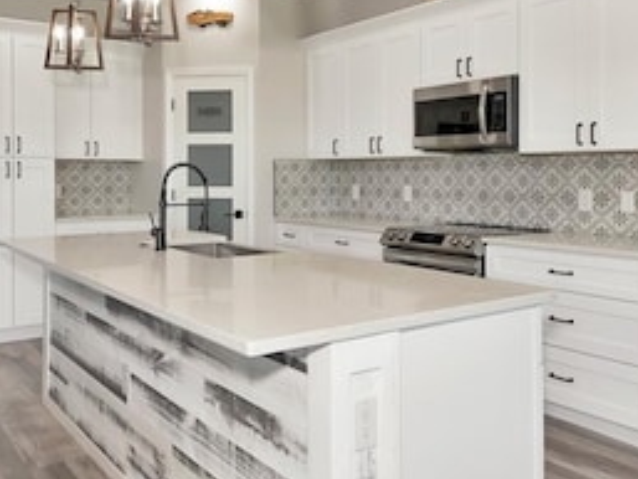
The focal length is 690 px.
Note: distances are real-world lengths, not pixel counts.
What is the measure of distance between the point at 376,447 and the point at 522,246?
85.1 inches

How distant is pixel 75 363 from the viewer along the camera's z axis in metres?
3.27

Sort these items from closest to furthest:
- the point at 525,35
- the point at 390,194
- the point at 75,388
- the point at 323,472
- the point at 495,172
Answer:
the point at 323,472 < the point at 75,388 < the point at 525,35 < the point at 495,172 < the point at 390,194

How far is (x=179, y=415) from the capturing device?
92.8 inches

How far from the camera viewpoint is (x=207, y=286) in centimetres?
221

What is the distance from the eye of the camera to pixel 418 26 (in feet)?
14.8

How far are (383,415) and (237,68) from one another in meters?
4.06

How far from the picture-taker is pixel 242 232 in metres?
5.50

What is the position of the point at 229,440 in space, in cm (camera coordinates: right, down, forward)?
(-27, 56, 209)

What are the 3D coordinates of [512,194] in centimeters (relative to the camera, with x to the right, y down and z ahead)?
(120, -30, 445)

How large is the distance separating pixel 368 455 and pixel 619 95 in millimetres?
2478

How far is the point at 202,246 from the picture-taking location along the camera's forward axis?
11.0 ft

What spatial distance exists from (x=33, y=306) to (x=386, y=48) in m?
3.18

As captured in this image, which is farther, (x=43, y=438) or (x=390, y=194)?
(x=390, y=194)

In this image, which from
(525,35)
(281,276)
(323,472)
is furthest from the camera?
(525,35)

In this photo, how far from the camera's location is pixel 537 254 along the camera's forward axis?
11.9 ft

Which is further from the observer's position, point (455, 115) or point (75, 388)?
point (455, 115)

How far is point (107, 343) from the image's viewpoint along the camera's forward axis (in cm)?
288

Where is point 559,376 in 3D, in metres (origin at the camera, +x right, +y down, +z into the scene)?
(1.17, 0.64, 3.63)

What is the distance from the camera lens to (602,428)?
3.52 m

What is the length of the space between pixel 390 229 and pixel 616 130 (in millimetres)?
1488

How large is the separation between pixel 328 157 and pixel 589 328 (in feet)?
8.36

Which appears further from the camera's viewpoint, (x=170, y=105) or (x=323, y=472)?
(x=170, y=105)
